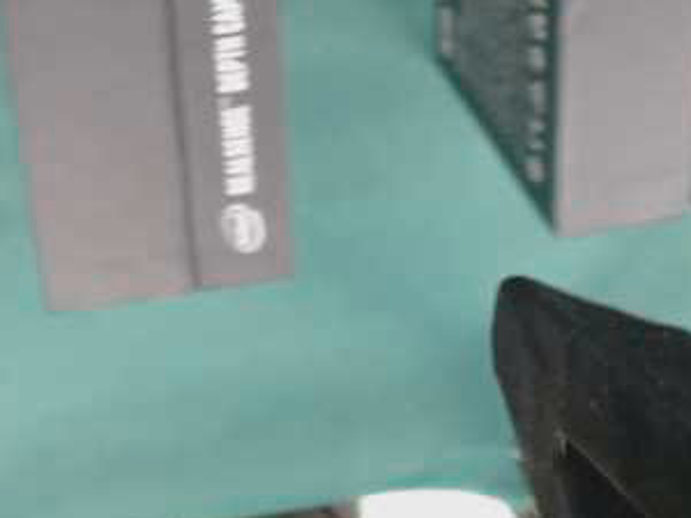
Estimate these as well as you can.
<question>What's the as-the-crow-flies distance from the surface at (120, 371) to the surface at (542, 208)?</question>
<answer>14.7 cm</answer>
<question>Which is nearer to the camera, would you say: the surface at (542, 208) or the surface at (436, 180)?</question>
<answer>the surface at (542, 208)</answer>
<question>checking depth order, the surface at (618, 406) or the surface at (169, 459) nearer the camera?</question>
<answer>the surface at (618, 406)</answer>
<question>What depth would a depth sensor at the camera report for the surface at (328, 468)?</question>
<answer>45.2 cm</answer>
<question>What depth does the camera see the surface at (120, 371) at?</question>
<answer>41.8 cm</answer>
